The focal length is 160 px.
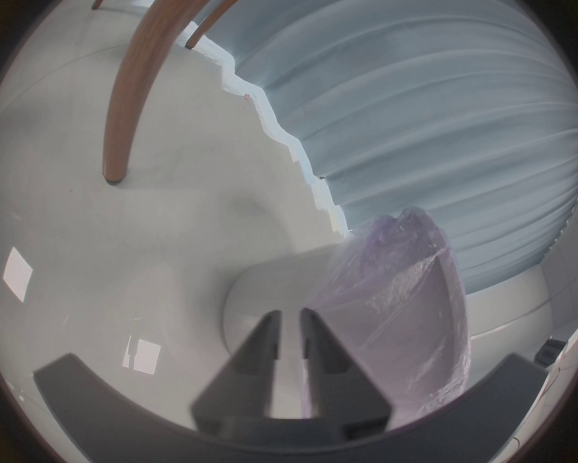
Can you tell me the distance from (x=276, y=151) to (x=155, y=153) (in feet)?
1.10

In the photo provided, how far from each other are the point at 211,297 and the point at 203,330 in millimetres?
44

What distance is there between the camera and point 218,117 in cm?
27.1

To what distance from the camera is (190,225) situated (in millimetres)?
191

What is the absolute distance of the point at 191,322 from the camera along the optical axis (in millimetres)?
158

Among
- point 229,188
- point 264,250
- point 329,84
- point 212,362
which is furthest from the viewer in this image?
point 329,84

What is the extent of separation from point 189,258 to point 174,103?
260 millimetres

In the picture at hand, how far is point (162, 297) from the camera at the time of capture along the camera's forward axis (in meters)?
0.14

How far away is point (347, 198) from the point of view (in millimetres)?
654

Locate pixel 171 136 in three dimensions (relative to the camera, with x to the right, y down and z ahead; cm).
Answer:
(-17.4, -14.1, 18.3)

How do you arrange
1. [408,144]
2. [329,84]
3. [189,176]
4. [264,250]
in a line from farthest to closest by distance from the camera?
[408,144] → [329,84] → [264,250] → [189,176]

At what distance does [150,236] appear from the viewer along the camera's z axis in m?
0.14

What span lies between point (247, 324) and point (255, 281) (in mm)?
54

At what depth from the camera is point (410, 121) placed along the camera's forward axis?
364mm

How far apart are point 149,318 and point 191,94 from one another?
0.37m

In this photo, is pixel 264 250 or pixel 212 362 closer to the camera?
pixel 212 362

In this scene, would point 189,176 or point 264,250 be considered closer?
point 189,176

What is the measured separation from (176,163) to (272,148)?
29.6 centimetres

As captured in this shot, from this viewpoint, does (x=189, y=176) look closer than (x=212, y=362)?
No

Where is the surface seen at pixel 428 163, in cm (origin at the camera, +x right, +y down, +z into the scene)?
(51.9, -25.0, 45.3)

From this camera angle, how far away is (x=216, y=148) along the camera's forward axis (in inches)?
9.98

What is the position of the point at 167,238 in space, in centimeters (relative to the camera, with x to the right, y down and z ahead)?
(-14.4, 0.9, 16.1)

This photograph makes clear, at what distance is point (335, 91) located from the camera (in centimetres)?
34.8
